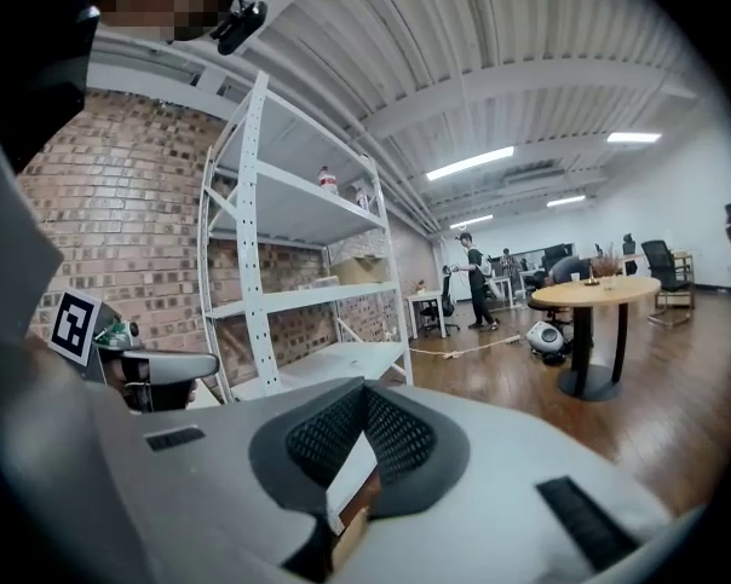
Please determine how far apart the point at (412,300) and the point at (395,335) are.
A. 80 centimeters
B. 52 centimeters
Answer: A
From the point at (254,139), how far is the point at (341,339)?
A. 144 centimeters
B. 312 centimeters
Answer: A
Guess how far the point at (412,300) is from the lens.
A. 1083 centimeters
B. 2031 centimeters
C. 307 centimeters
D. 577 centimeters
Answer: C
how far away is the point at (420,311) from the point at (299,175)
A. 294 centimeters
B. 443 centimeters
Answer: A
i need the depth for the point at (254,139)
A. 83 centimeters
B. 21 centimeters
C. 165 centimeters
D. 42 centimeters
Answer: D
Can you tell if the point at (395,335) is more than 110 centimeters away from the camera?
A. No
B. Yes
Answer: B
